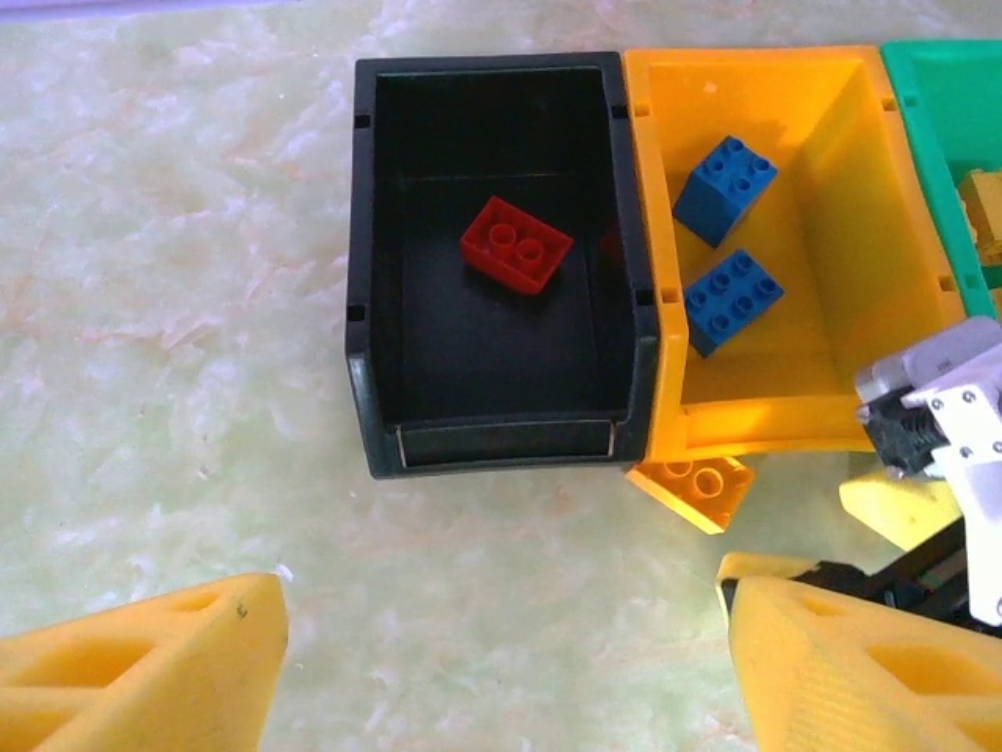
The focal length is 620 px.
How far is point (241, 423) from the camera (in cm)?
30.3
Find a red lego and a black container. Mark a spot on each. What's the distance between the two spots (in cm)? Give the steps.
Red lego: pixel (517, 249), depth ≈ 30.6 cm
Black container: pixel (478, 375), depth ≈ 30.9 cm
Difference across the image ≈ 6.5 cm
Depth difference = 30.9 − 30.6 = 0.3 cm
Distance = √(difference across the image² + depth difference²) = √(6.5² + 0.3²) = 6.5 cm
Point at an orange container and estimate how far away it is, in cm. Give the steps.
Location: (839, 227)
Opposite edges: (786, 49), (807, 449)
Apparent size = √((807 − 786)² + (449 − 49)²) = 401 px
Physical size ≈ 18.4 cm
Distance from the camera = focal length × physical size / apparent size = 620 × 18.4 / 401 = 28.4 cm
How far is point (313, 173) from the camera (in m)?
0.35
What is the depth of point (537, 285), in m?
0.30
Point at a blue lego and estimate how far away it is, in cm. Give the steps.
Location: (728, 180)
Opposite edges: (695, 168), (746, 209)
Apparent size = √((746 − 695)² + (209 − 168)²) = 65 px
Physical size ≈ 3.3 cm
Distance from the camera = focal length × physical size / apparent size = 620 × 3.3 / 65 = 31.5 cm
